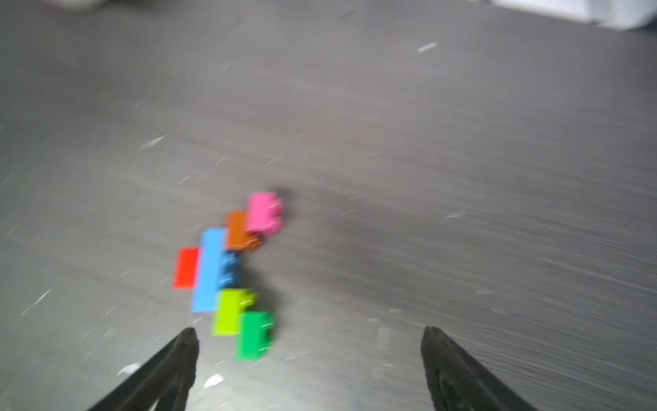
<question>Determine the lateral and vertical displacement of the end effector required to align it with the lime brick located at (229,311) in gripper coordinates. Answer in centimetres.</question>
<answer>left by 7.2; down by 6.1</answer>
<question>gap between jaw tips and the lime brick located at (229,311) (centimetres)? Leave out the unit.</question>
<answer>11.5</answer>
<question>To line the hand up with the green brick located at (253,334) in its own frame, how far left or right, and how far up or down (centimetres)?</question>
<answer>left by 5.2; down by 7.3</answer>
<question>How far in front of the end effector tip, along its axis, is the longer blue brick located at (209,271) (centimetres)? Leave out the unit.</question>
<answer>8.6</answer>
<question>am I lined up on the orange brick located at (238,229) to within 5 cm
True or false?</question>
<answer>False.</answer>
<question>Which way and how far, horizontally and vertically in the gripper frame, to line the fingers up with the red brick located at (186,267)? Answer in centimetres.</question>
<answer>left by 11.6; down by 4.3</answer>
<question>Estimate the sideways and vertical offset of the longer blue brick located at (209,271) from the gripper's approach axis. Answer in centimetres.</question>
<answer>left by 9.2; down by 4.2</answer>
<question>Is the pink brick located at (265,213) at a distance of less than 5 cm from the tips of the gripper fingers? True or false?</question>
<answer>False.</answer>
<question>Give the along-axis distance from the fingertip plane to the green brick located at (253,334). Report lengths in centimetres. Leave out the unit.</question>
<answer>5.5</answer>
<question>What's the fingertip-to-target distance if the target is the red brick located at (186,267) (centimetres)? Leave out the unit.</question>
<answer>15.4</answer>
